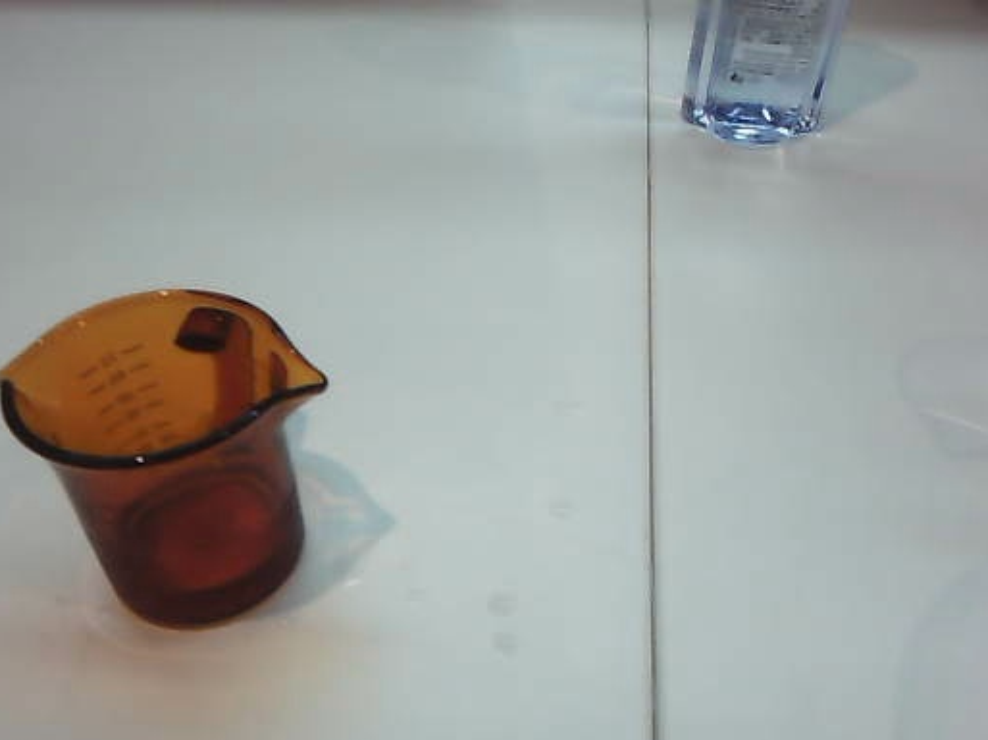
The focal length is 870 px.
### To grasp the small amber measuring cup at (156, 396), what opening width is needed (mm)?
Approximately 58mm

### Could you estimate how far the small amber measuring cup at (156, 396) is from the camera (mm)?
Approximately 220mm

